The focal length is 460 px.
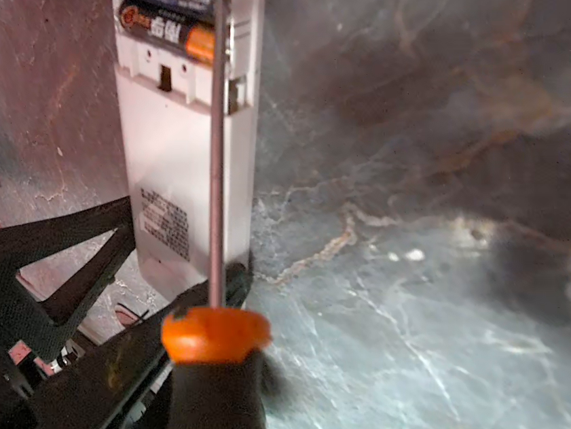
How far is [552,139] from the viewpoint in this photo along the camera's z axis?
0.087 metres

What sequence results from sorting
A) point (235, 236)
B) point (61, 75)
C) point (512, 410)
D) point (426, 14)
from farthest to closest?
point (61, 75) → point (235, 236) → point (512, 410) → point (426, 14)

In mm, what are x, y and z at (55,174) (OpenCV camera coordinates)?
(-156, -26, 288)

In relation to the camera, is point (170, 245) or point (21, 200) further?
point (21, 200)

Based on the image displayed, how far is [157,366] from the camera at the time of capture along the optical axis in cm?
12.4

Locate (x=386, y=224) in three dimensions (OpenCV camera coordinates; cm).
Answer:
(2.3, 0.2, 11.7)

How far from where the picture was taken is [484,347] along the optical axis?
4.45 inches

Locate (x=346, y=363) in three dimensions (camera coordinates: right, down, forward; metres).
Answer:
(0.018, 0.043, 0.149)

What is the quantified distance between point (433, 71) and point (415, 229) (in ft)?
0.112

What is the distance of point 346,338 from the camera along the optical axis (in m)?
0.145

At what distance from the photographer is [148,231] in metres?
0.172

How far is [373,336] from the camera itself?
0.447 feet

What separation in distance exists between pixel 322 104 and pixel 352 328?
63 mm

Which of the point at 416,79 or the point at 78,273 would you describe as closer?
the point at 416,79

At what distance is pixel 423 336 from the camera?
124 mm

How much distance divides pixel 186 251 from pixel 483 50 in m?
0.105

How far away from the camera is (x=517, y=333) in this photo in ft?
0.348

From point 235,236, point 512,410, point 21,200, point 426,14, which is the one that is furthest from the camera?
point 21,200

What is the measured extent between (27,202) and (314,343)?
0.333 meters

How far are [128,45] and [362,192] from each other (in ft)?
0.265

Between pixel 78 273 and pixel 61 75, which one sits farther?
pixel 61 75

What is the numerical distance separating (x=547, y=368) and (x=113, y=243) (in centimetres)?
15.0

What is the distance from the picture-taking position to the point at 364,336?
13.9 centimetres
